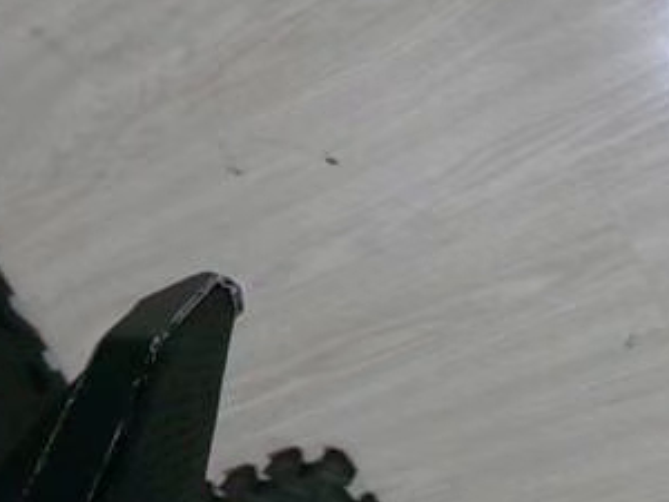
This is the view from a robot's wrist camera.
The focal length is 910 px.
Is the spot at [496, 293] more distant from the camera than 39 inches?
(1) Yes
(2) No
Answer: (2)
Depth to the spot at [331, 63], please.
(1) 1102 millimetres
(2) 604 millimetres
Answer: (2)
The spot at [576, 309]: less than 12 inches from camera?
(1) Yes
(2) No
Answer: (2)
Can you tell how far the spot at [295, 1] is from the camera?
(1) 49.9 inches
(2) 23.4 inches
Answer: (2)
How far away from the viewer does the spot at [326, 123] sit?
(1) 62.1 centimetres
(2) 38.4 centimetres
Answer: (1)
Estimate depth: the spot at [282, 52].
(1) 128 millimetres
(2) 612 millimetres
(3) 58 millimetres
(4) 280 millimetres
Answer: (2)
